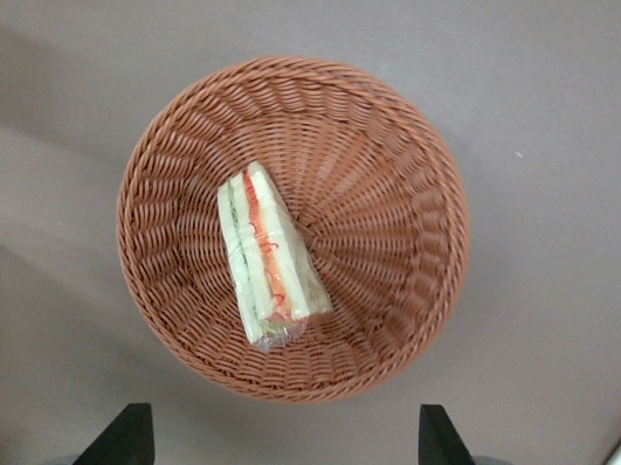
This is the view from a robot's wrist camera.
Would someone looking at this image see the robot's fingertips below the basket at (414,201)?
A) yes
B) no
A
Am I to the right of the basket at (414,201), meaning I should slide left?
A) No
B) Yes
A
